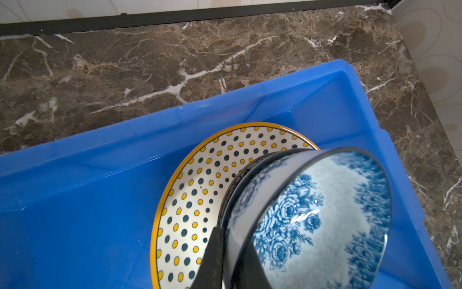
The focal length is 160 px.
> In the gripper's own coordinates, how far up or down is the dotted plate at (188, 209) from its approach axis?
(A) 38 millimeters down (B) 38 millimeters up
A
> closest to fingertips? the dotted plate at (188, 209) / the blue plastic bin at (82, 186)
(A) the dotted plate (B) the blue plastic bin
A
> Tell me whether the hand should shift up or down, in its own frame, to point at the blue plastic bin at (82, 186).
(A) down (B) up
A
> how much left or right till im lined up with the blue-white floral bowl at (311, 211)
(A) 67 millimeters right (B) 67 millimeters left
A
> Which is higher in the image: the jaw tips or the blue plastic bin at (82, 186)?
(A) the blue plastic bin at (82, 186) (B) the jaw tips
A
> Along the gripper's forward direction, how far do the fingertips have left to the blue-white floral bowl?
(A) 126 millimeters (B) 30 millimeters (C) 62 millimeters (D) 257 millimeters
B
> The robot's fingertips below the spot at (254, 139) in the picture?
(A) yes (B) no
A
